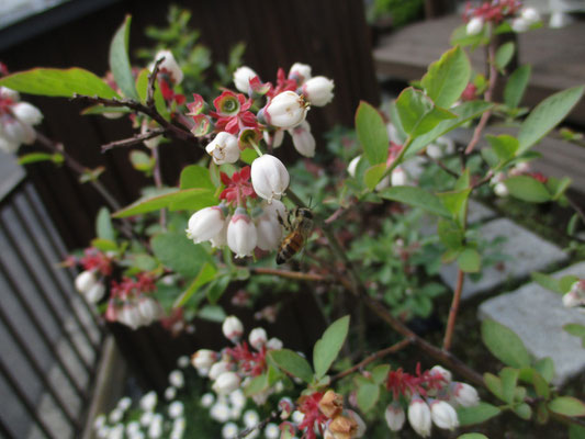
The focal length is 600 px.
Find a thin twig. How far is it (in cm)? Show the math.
Pixel: (373, 358)
Edge pixels: (332, 380), (411, 339)
Span in pixels = sqrt((411 - 332)^2 + (380 - 339)^2) = 89 px
Physical span ≈ 2.6 cm
Distance = focal length * physical span / span in pixels = 600 * 2.6 / 89 = 17.5 cm
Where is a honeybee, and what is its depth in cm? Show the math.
Pixel: (295, 234)
Edge pixels: (280, 263), (306, 209)
Span in pixels = sqrt((306 - 280)^2 + (263 - 209)^2) = 60 px
Physical span ≈ 1.5 cm
Distance = focal length * physical span / span in pixels = 600 * 1.5 / 60 = 15.0 cm
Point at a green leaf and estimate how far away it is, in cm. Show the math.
Pixel: (170, 202)
Edge pixels: (112, 214), (214, 195)
Span in pixels = sqrt((214 - 112)^2 + (214 - 195)^2) = 104 px
Physical span ≈ 2.3 cm
Distance = focal length * physical span / span in pixels = 600 * 2.3 / 104 = 13.3 cm
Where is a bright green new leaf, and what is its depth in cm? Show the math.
Pixel: (449, 124)
Edge pixels: (405, 153), (488, 102)
Span in pixels = sqrt((488 - 405)^2 + (153 - 102)^2) = 97 px
Physical span ≈ 2.3 cm
Distance = focal length * physical span / span in pixels = 600 * 2.3 / 97 = 14.2 cm
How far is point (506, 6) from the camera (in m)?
0.213
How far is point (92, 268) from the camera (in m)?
0.234
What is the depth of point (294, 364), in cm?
15.3
